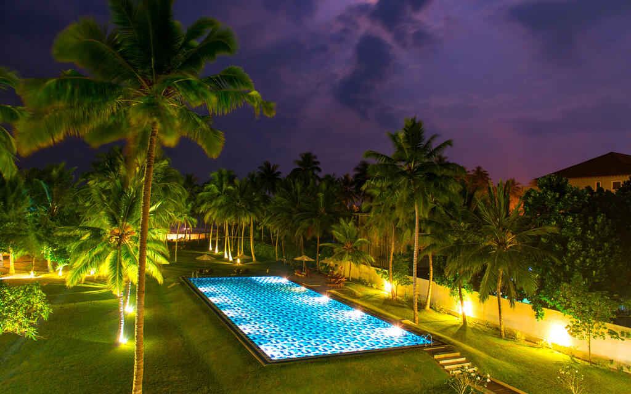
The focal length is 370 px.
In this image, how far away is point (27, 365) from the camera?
1222 cm

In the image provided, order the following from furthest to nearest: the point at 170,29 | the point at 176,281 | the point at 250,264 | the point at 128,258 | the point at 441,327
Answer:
the point at 250,264 > the point at 176,281 > the point at 441,327 > the point at 128,258 > the point at 170,29

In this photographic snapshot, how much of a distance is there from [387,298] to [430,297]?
9.87 feet

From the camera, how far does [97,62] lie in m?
8.34

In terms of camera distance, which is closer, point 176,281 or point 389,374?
point 389,374

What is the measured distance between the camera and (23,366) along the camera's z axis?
12172 millimetres

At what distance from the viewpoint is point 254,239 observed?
51000mm

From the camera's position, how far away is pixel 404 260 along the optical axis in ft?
79.1

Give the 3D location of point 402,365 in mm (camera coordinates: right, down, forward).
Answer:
(3023, 5885, 12875)

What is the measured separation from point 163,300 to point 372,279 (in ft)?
49.3

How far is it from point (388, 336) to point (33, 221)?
75.5 feet

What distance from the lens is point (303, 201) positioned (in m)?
36.9

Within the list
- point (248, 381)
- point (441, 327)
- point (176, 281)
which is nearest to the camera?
point (248, 381)

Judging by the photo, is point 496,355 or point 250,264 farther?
point 250,264

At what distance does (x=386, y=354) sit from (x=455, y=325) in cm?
712

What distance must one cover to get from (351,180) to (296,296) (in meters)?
33.5

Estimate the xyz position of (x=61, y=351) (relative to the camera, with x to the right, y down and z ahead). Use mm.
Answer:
(-9295, 5681, 13516)

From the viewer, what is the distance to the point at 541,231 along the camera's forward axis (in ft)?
52.7

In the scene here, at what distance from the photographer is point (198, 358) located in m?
13.4

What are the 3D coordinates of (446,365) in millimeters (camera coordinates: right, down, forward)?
(4772, 6142, 13438)

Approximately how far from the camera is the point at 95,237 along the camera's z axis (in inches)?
530

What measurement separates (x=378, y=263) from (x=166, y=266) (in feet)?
63.4

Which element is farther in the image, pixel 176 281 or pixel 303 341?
pixel 176 281
